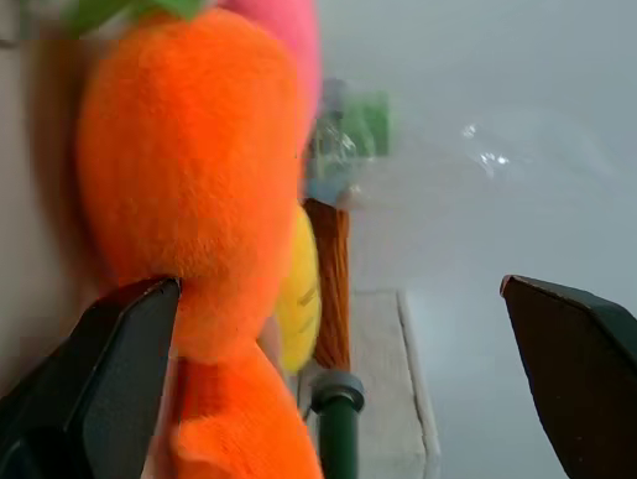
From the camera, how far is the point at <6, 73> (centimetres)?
7.4
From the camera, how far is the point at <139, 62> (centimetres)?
8.7
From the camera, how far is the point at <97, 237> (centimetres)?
9.3
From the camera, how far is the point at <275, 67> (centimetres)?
10.4
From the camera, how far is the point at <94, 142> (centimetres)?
8.7
